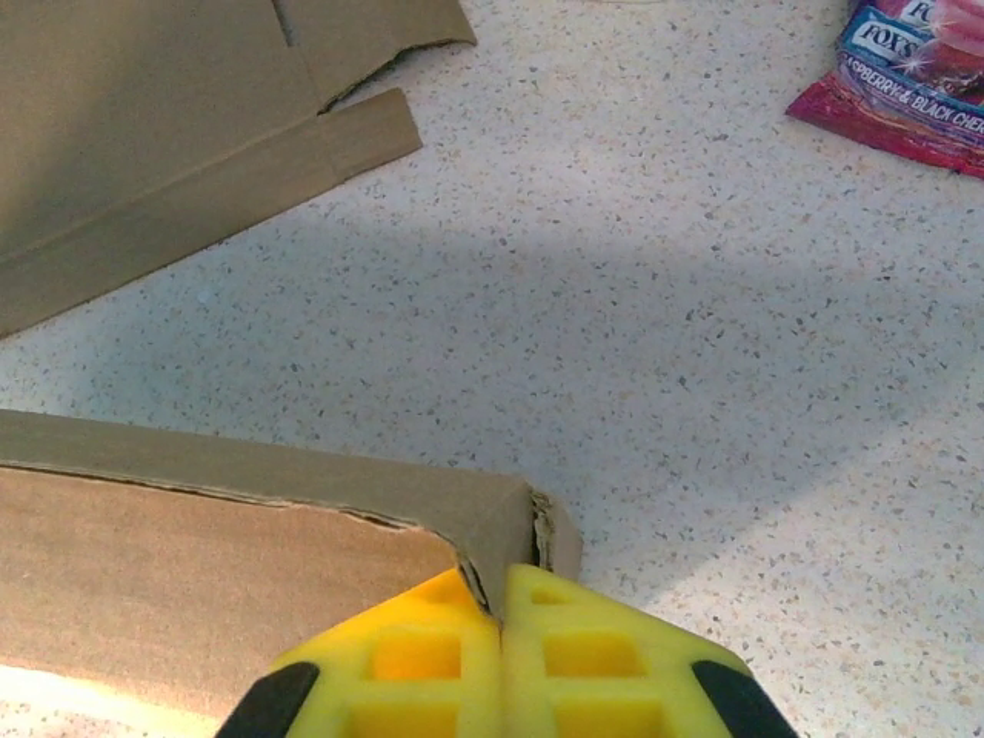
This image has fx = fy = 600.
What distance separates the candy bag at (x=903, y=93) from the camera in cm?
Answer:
25.7
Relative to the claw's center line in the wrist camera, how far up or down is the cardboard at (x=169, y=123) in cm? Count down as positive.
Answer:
-5.0
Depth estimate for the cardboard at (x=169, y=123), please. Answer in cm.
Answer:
35.4
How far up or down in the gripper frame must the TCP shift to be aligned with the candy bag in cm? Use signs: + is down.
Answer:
-6.8
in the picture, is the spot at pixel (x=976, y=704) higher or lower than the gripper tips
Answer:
lower
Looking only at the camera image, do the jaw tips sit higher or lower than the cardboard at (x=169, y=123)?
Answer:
lower
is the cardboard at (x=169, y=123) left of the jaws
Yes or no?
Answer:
yes
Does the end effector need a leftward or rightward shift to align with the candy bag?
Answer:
right
